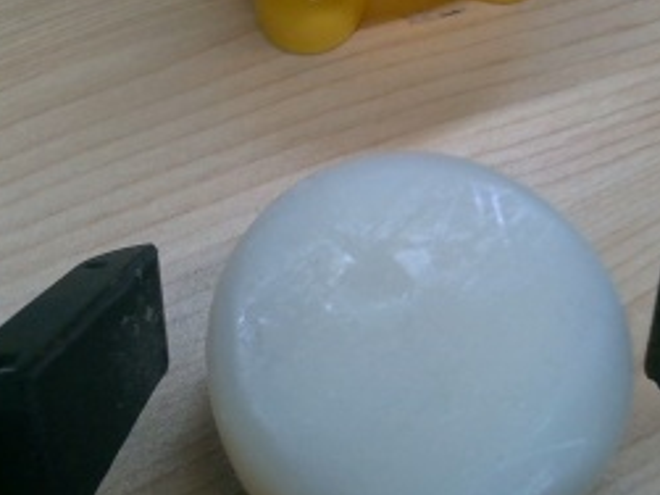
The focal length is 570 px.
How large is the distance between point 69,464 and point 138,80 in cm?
10.9

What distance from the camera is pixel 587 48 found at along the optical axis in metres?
0.159

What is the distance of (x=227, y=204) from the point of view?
0.133 meters

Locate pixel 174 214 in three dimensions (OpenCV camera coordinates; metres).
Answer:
(-0.035, -0.008, 0.132)

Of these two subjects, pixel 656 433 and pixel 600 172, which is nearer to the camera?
pixel 656 433

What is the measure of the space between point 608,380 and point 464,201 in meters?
0.034

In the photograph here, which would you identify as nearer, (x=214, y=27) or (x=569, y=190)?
(x=569, y=190)

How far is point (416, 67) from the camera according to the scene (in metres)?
0.154

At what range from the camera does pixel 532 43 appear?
0.159 meters

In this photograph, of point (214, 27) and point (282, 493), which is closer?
point (282, 493)

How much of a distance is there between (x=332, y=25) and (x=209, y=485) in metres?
0.115

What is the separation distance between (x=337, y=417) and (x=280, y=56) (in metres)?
0.109

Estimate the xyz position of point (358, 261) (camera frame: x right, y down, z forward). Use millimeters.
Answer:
(4, 2, 84)

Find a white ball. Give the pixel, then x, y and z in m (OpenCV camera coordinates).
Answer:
[422, 354], at (0.013, 0.015, 0.079)

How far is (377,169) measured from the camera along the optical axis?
0.307 feet

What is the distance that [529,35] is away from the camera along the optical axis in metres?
0.161

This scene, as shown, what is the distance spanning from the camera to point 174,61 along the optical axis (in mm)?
152

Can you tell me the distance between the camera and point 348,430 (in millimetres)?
76
